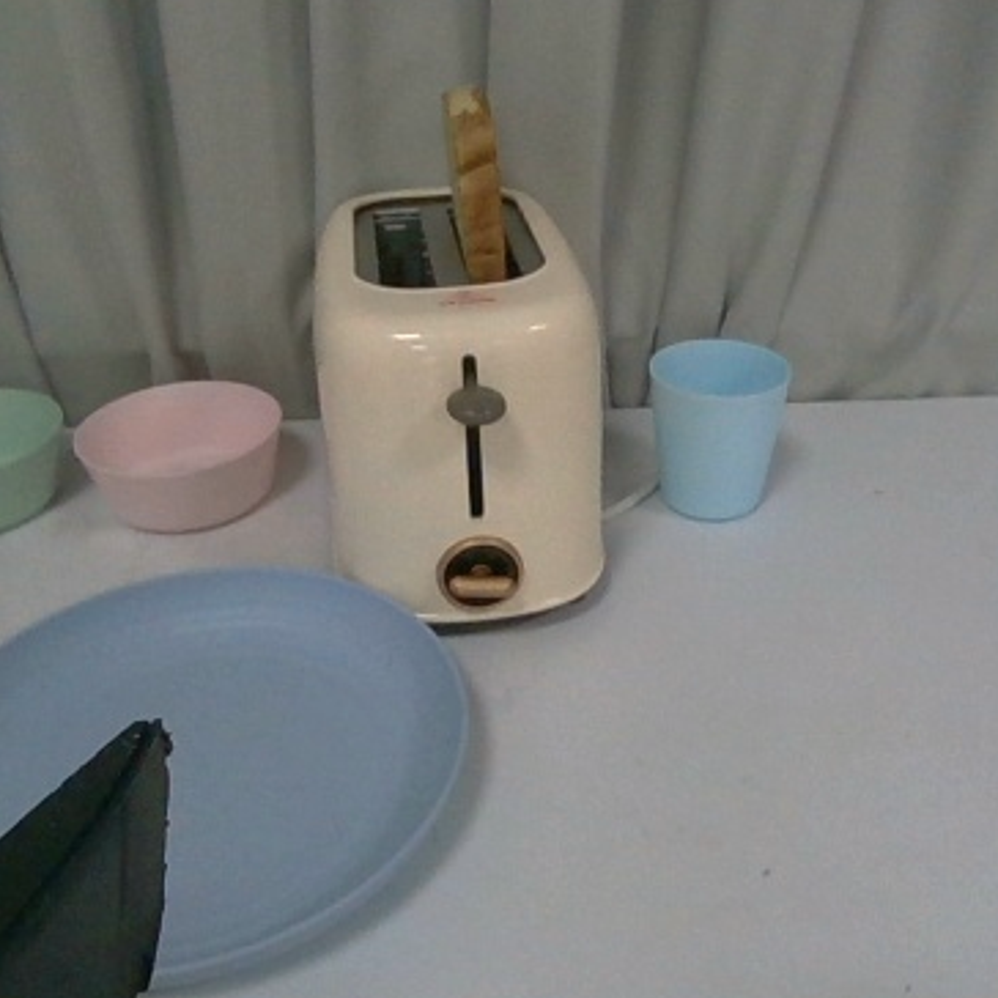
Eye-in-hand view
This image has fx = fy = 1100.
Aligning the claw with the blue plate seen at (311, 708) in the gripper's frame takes 8.5 cm left and 26.3 cm down.
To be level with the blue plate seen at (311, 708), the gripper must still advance 29.6 cm.
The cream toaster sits 37.0 cm from the gripper's fingertips.
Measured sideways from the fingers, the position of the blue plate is 8.5 cm left.
